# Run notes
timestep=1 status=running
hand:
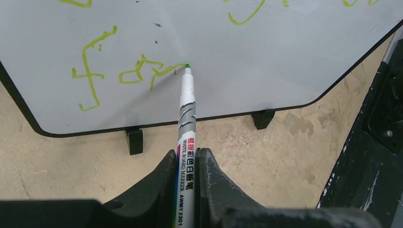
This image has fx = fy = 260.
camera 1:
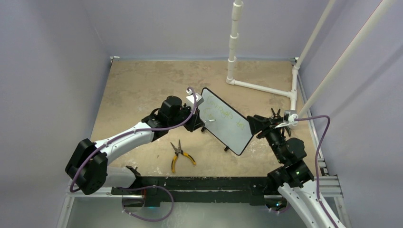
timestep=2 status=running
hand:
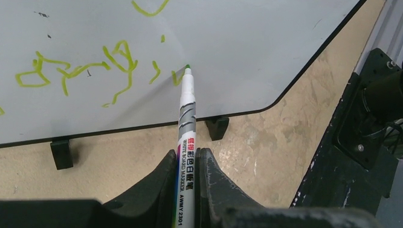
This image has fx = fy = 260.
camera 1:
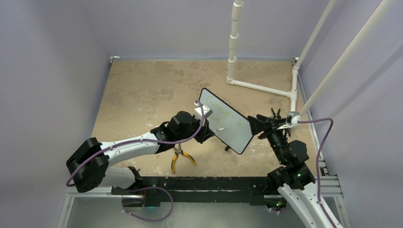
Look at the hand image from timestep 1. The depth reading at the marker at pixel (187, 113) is 6.0 inches.
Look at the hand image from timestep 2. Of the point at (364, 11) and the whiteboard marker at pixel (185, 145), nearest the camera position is the whiteboard marker at pixel (185, 145).
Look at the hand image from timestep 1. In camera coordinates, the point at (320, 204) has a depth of 12.8 inches.
